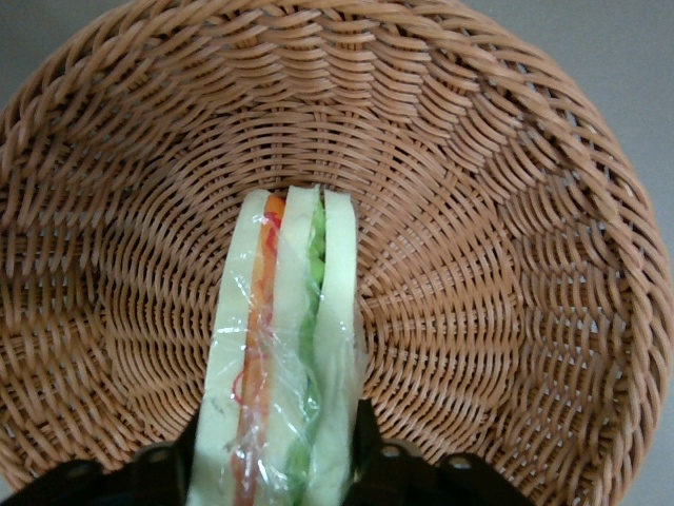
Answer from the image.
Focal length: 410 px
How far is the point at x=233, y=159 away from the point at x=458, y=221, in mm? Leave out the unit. 109
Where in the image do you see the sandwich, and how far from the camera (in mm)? x=282, y=348, 136 millimetres
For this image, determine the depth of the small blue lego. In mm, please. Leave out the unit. Can't see any small blue lego.
